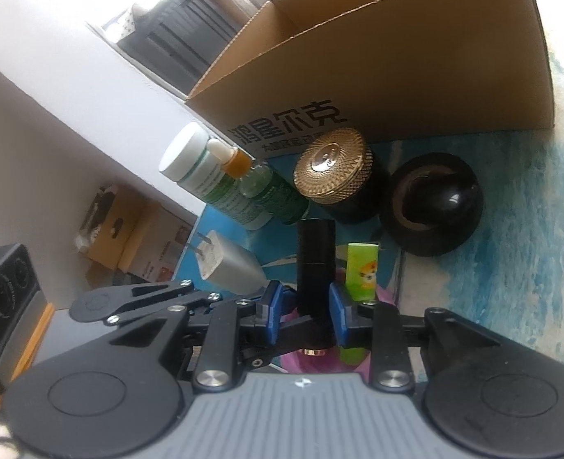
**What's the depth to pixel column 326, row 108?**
Around 21.3 centimeters.

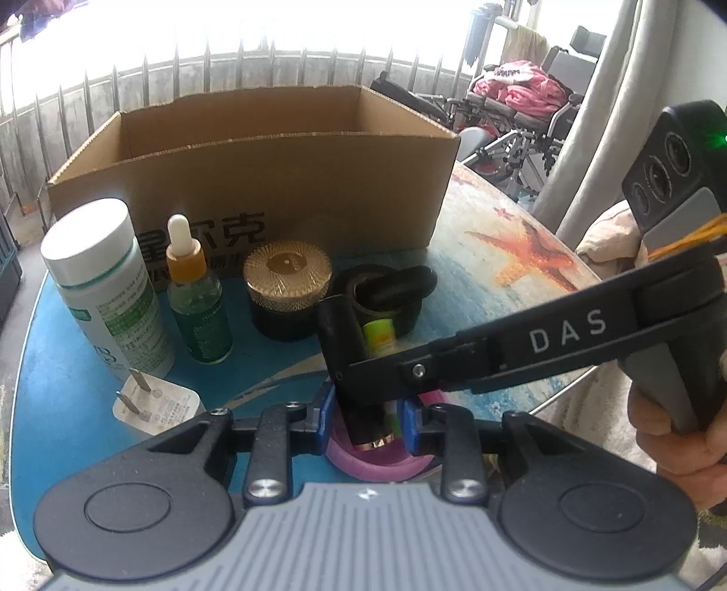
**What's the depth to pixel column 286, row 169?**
Around 20.6 centimeters.

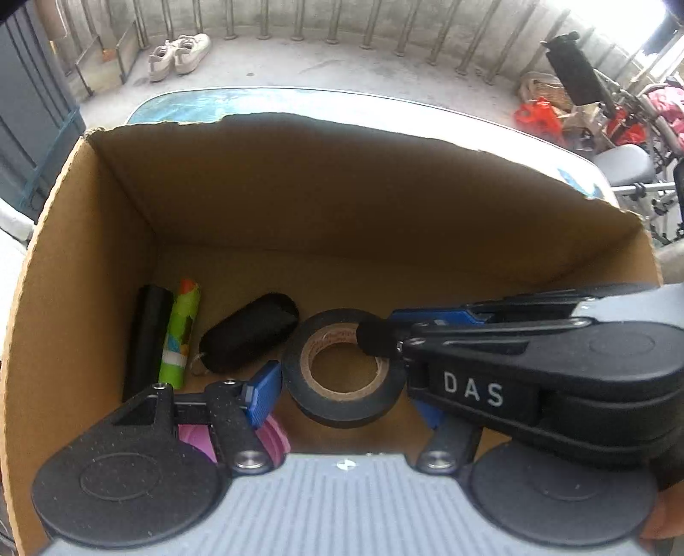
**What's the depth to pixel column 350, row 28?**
Around 102.0 centimeters.

